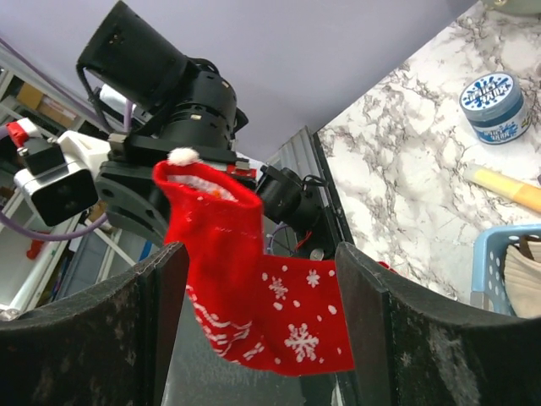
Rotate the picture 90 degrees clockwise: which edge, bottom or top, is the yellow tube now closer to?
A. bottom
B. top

A

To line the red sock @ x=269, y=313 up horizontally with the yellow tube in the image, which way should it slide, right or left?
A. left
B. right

B

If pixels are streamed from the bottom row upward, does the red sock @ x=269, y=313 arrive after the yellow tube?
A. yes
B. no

B

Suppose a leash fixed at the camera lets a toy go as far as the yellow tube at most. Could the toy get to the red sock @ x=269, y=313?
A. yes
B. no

A

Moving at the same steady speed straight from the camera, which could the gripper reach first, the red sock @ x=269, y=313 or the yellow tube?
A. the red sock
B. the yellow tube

A

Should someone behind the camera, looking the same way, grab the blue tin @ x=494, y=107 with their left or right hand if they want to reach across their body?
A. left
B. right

A

